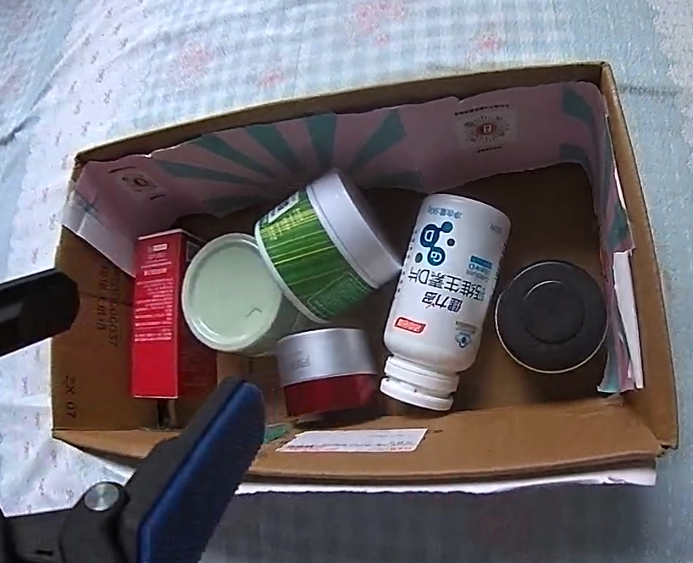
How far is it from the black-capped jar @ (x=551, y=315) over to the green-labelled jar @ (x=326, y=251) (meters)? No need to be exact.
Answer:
It's about 0.11 m.
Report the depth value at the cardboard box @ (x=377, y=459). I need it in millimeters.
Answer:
About 205 mm.
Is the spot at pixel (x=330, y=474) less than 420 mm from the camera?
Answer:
Yes.
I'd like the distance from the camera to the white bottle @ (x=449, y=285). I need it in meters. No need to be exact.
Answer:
Roughly 0.25 m.
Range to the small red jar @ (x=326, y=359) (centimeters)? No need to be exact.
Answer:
Around 26 cm.
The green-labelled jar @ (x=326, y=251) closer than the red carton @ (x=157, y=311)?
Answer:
Yes.
